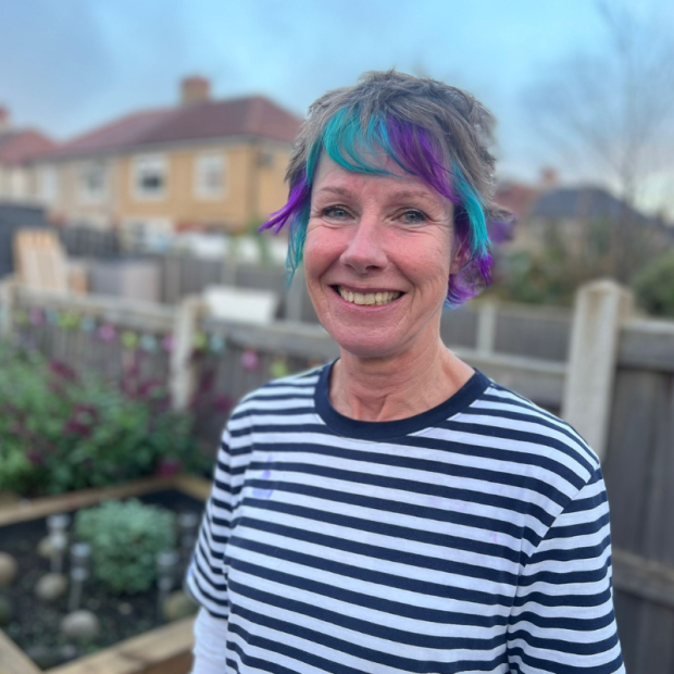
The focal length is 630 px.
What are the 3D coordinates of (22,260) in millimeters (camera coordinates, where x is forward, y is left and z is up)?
(11227, 5574, 1358)

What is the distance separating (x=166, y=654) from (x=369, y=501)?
6.05 feet

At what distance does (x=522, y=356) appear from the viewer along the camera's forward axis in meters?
8.07

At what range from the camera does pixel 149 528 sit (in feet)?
11.6

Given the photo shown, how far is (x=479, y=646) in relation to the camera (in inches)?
43.8

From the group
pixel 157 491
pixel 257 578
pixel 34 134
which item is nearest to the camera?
pixel 257 578

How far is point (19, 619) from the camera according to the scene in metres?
3.07

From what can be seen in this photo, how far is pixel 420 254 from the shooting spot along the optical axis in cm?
118

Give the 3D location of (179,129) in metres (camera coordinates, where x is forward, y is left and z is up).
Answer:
(24.23, 6.01, 7.92)

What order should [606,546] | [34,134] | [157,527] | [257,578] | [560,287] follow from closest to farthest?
[606,546], [257,578], [157,527], [560,287], [34,134]

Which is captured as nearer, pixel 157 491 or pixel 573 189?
pixel 157 491

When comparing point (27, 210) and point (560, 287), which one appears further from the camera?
point (27, 210)

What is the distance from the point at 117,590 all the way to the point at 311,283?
2.76m

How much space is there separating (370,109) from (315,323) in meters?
9.21

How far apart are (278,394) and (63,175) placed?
30100 mm

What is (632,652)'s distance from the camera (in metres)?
2.68

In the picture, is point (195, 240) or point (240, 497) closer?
point (240, 497)

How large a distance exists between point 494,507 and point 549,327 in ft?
23.3

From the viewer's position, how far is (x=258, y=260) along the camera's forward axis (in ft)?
43.8

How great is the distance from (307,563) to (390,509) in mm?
210

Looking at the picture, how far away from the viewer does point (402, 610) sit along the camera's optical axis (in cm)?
115

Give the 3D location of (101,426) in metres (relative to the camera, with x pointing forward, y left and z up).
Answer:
(4.54, 1.68, -0.64)

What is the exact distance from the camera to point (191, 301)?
4992 mm
